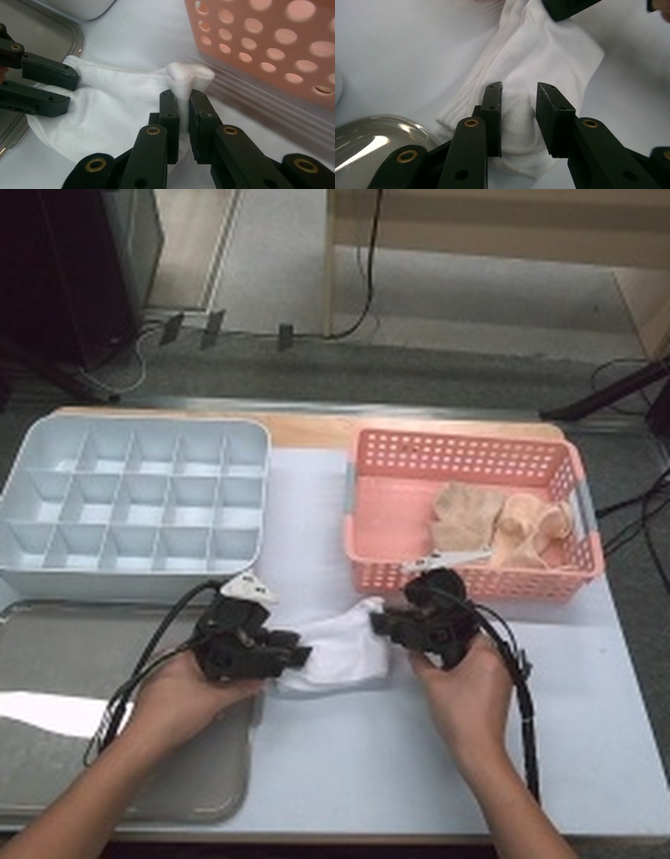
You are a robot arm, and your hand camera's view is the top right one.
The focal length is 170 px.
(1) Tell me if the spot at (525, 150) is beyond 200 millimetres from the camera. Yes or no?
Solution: no
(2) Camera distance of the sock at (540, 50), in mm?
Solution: approximately 138 millimetres
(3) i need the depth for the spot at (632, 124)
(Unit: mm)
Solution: approximately 153 millimetres
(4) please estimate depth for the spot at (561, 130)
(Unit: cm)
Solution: approximately 7.2 centimetres
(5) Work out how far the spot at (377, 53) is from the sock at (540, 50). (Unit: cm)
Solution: approximately 11.8 centimetres
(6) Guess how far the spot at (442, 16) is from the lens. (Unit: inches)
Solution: approximately 5.6 inches
